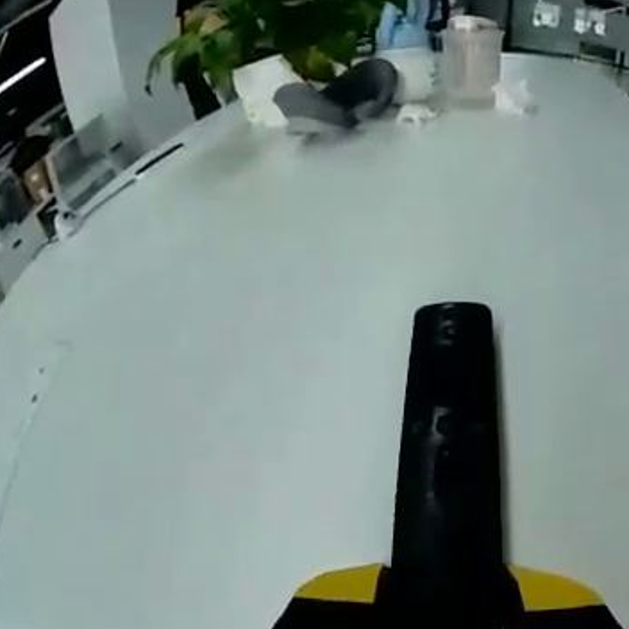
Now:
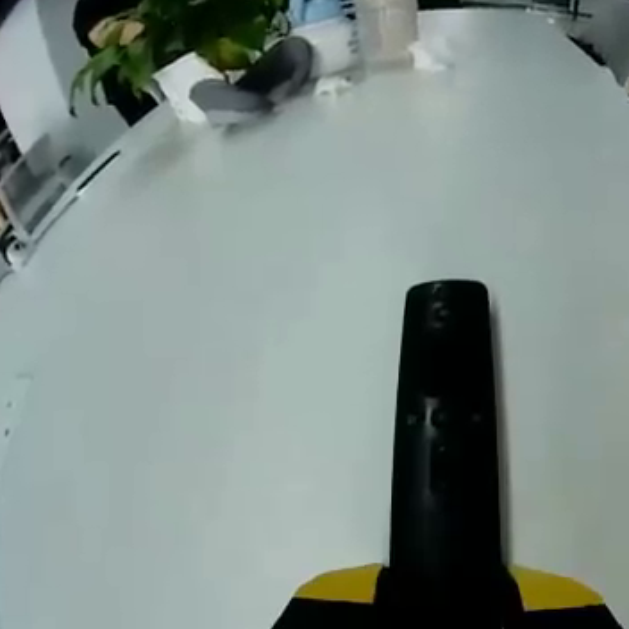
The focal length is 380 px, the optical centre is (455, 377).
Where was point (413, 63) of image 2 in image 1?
[494, 103]
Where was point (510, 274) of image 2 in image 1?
[609, 314]
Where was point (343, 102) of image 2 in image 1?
[426, 131]
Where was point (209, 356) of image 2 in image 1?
[301, 354]
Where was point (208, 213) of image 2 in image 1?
[292, 214]
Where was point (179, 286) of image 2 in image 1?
[261, 280]
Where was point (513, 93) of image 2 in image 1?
[589, 145]
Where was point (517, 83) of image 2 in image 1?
[590, 135]
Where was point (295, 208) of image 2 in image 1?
[392, 223]
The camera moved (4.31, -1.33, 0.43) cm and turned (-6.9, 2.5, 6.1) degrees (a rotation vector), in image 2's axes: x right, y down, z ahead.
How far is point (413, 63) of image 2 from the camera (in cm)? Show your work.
In image 1: (494, 103)
Lens distortion: too large to triangulate
Depth by eye ≈ 36.2 cm
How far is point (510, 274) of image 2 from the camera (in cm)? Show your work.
In image 1: (609, 314)
Lens distortion: too large to triangulate
Depth by eye ≈ 18.9 cm
